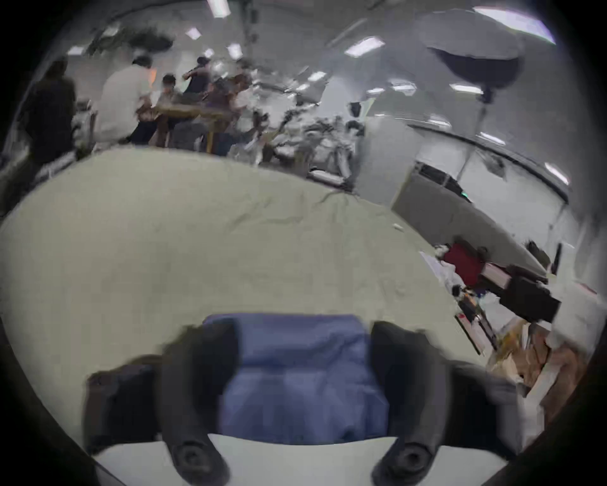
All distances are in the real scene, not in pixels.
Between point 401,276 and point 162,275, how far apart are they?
570 mm

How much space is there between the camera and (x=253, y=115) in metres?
1.784

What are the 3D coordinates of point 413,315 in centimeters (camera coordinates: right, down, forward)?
(25.8, 16.9, 35.0)

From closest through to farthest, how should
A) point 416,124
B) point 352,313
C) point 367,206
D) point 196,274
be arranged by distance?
point 196,274, point 352,313, point 367,206, point 416,124

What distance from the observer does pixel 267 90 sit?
5.649 metres

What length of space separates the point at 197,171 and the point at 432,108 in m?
9.237

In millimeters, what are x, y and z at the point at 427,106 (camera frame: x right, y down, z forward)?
(5301, -5859, 4961)

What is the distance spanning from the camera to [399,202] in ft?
3.950

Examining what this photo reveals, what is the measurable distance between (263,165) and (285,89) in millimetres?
5571

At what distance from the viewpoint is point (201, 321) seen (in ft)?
0.619

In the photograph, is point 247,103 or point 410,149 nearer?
point 247,103

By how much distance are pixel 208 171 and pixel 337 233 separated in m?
0.553

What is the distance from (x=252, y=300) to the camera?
24.9 cm

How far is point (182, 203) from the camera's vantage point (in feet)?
1.245

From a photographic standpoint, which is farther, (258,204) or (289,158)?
(289,158)

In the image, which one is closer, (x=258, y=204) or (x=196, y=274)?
(x=196, y=274)

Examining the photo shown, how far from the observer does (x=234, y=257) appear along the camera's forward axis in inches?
12.10

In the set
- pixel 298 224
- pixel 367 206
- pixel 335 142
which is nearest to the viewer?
pixel 298 224

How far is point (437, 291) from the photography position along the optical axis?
495 millimetres

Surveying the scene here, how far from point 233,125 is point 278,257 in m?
2.091

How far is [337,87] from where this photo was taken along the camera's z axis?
13.797 ft

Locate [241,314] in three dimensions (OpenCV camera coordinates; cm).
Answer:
(-8.4, 9.5, 21.9)

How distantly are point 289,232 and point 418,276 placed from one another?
1.485 ft
